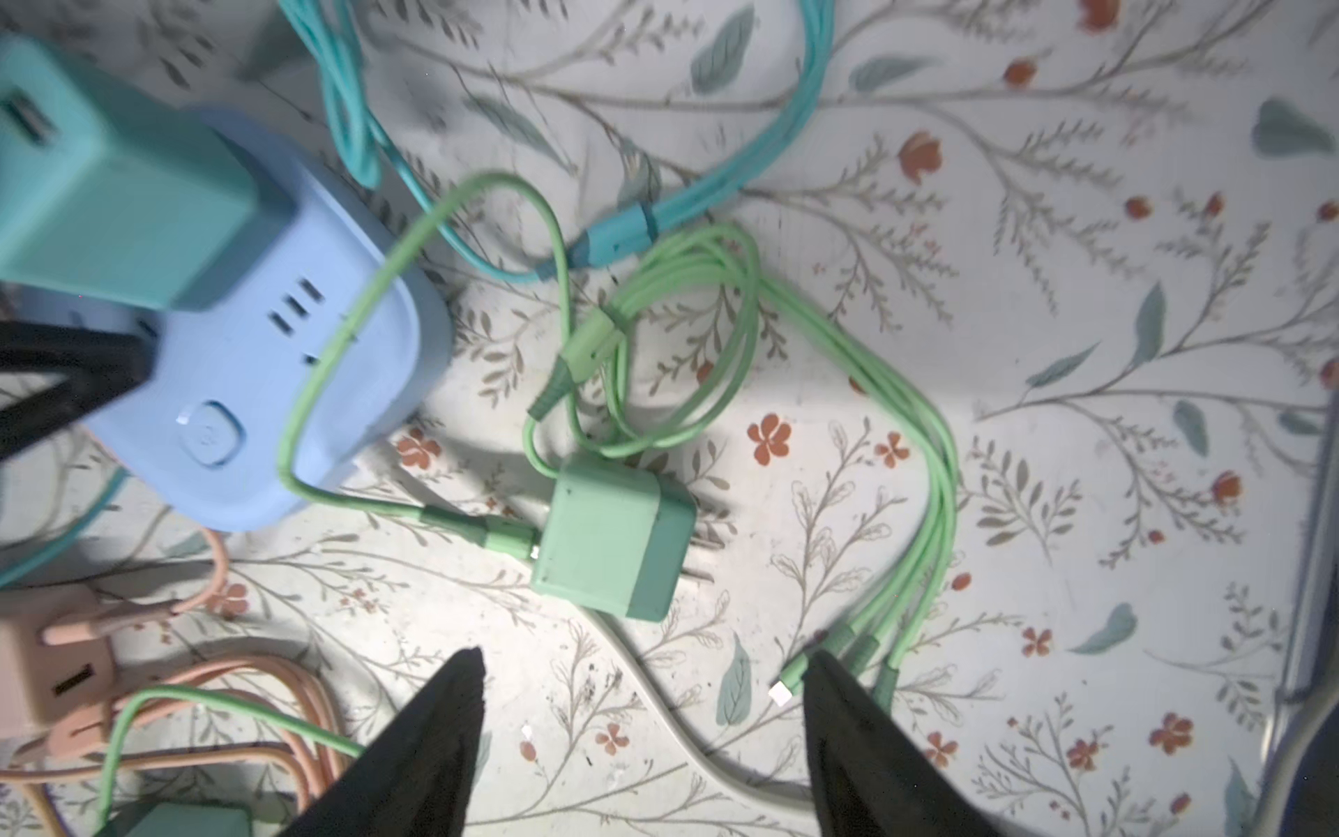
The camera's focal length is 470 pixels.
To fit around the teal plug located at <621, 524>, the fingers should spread 44 mm.
